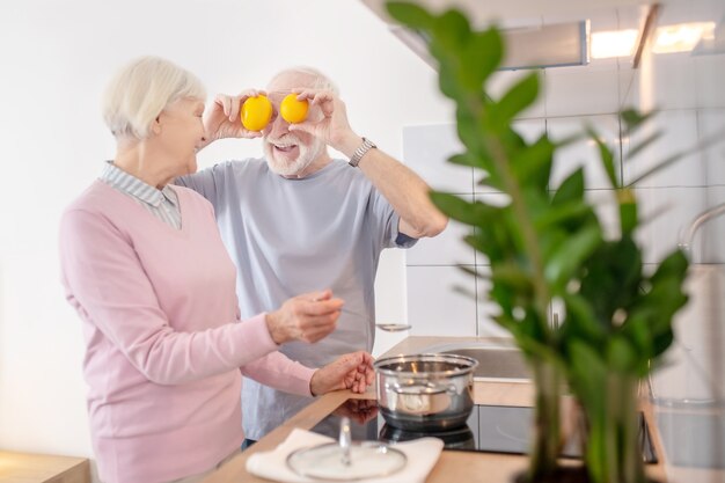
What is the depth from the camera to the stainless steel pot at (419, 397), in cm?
117.0
